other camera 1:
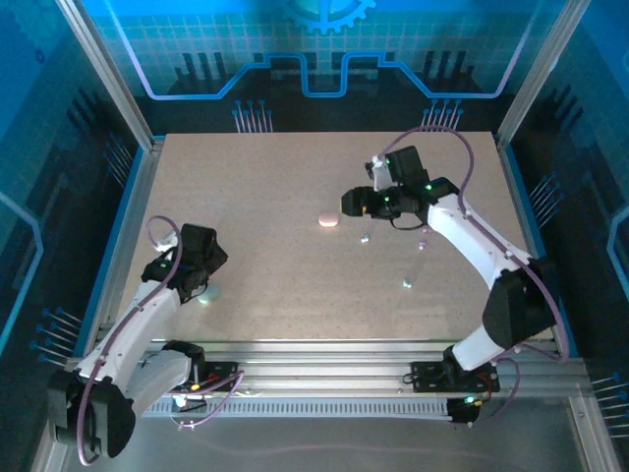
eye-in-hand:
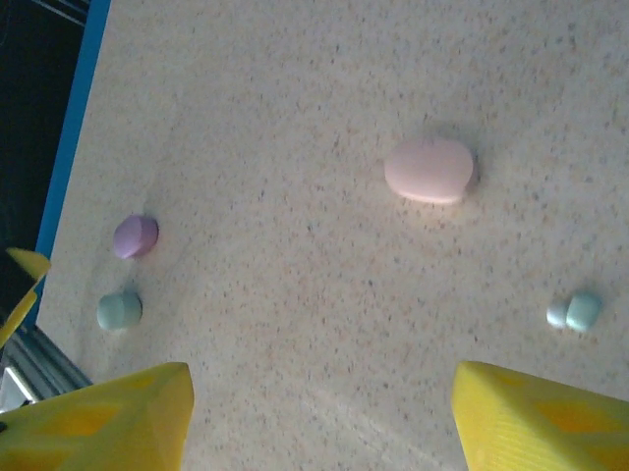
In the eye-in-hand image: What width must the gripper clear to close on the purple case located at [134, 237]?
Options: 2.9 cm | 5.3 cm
5.3 cm
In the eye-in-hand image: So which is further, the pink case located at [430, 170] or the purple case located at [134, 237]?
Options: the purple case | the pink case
the purple case
